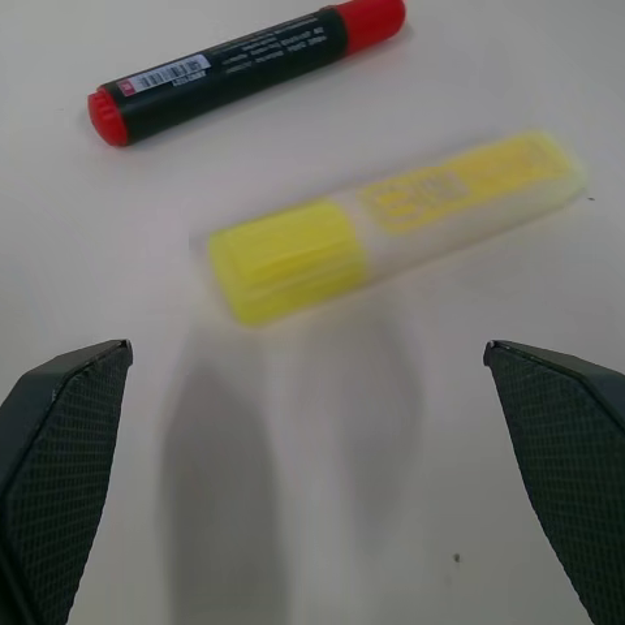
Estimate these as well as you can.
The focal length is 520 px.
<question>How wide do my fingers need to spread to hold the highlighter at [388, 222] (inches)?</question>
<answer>1.0</answer>
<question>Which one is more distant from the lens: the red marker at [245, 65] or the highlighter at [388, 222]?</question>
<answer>red marker</answer>
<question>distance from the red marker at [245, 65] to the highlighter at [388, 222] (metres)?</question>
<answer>0.073</answer>
